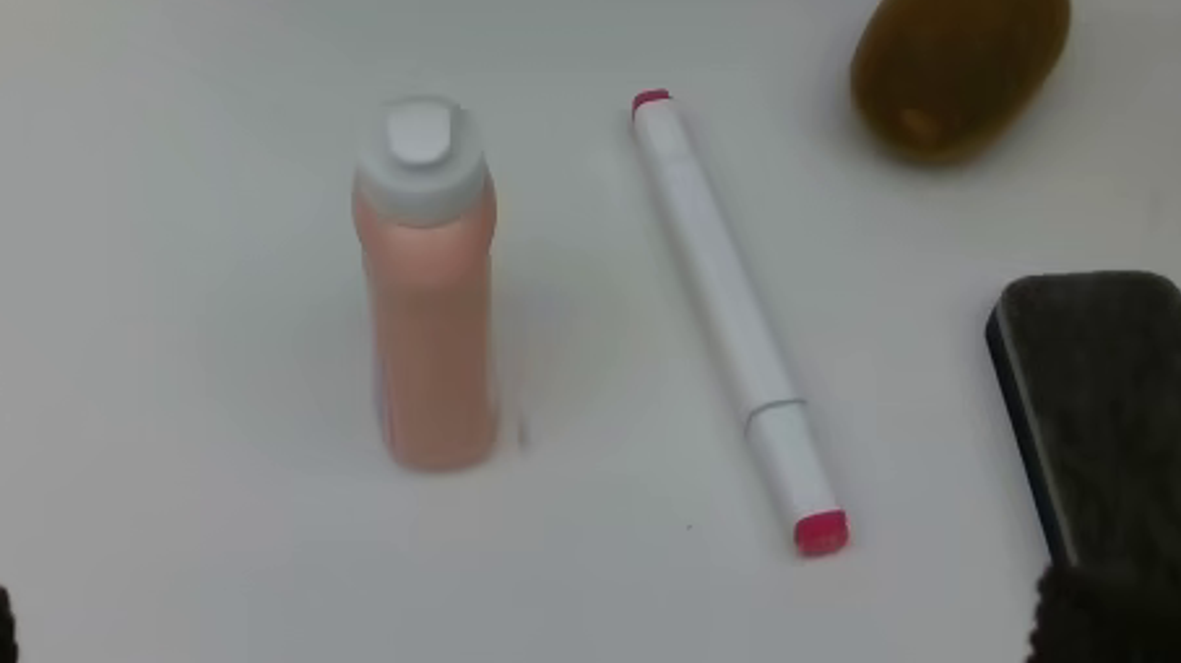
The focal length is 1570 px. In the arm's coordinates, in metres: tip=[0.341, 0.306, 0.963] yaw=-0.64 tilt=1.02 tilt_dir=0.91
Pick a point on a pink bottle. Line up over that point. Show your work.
Pink bottle: at (422, 201)
Where the gripper would land: below the picture
Error right in the picture ≈ -0.008 m
Error up in the picture ≈ 0.162 m
Picture right, in the arm's axes = (cos(yaw), sin(yaw)) = (cos(-0.64), sin(-0.64)) = (0.802, -0.597)
Picture up, in the arm's axes = (-sin(yaw), cos(yaw)) = (0.597, 0.802)
Move = error right * picture right + error up * picture up = -0.008 * (0.802, -0.597) + 0.162 * (0.597, 0.802) = (0.090, 0.135) m
New position = tip + move = (0.341, 0.306) + (0.090, 0.135) = (0.431, 0.441) m
Length of the move = sqrt(0.090^2 + 0.135^2) = 0.162 m
Lined up before the move (within 0.02 m)? 0.162 >= 0.02, so no
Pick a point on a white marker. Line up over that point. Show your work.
White marker: at (768, 404)
Where the gripper would land: below the picture
Error right in the picture ≈ 0.085 m
Error up in the picture ≈ 0.163 m
Picture right, in the arm's axes = (cos(yaw), sin(yaw)) = (cos(-0.64), sin(-0.64)) = (0.802, -0.597)
Picture up, in the arm's axes = (-sin(yaw), cos(yaw)) = (0.597, 0.802)
Move = error right * picture right + error up * picture up = 0.085 * (0.802, -0.597) + 0.163 * (0.597, 0.802) = (0.165, 0.080) m
New position = tip + move = (0.341, 0.306) + (0.165, 0.080) = (0.506, 0.386) m
Length of the move = sqrt(0.165^2 + 0.080^2) = 0.183 m
Lined up before the move (within 0.02 m)? 0.183 >= 0.02, so no
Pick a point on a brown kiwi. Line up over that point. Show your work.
Brown kiwi: at (961, 45)
Where the gripper would land: below the picture
Error right in the picture ≈ 0.147 m
Error up in the picture ≈ 0.266 m
Picture right, in the arm's axes = (cos(yaw), sin(yaw)) = (cos(-0.64), sin(-0.64)) = (0.802, -0.597)
Picture up, in the arm's axes = (-sin(yaw), cos(yaw)) = (0.597, 0.802)
Move = error right * picture right + error up * picture up = 0.147 * (0.802, -0.597) + 0.266 * (0.597, 0.802) = (0.277, 0.126) m
New position = tip + move = (0.341, 0.306) + (0.277, 0.126) = (0.618, 0.432) m
Length of the move = sqrt(0.277^2 + 0.126^2) = 0.304 m
Lined up before the move (within 0.02 m)? 0.304 >= 0.02, so no
